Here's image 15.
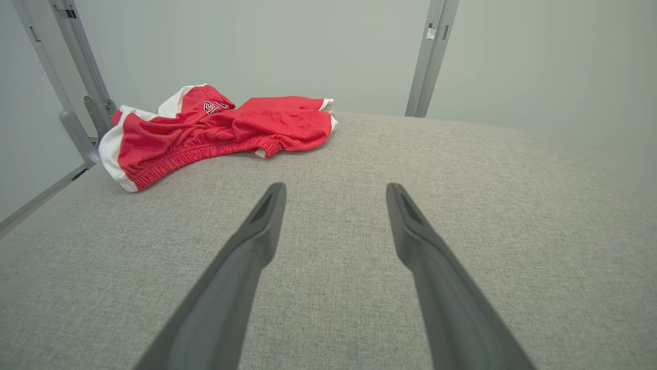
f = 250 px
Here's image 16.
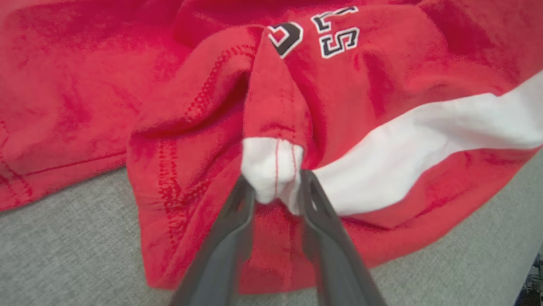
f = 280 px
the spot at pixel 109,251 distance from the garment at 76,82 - 2.8 inches.
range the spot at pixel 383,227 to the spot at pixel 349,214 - 0.9 inches.
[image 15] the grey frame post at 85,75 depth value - 28.9 inches.
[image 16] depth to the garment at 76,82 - 4.6 inches.
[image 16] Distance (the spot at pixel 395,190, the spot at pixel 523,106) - 3.3 inches.
